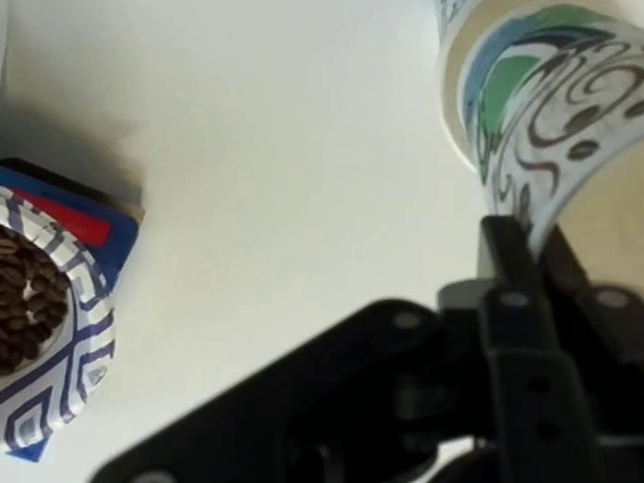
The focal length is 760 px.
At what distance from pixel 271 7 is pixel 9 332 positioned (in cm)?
20.8

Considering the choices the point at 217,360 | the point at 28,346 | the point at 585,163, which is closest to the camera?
the point at 585,163

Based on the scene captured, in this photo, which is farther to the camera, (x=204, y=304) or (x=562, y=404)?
(x=204, y=304)

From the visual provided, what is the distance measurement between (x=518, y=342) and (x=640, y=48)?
9.6 cm

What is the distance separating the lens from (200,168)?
1.336 ft

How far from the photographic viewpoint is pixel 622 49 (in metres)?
0.175

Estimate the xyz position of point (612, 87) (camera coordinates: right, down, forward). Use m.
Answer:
(0.062, -0.033, 0.157)

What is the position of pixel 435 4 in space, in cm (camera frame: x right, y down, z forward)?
(5.5, -11.5, 36.1)

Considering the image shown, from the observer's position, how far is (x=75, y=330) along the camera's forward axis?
1.282 ft

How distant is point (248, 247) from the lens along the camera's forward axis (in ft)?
1.418

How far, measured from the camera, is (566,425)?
0.089m

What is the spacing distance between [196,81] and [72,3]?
0.067 meters

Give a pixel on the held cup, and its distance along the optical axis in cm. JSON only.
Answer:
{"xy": [590, 92], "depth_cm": 16.2}

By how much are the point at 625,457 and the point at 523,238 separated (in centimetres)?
6.6

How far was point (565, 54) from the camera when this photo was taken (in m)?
0.187

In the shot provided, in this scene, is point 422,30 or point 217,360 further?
point 217,360

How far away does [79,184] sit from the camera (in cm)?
39.4

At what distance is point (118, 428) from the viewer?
0.502 m
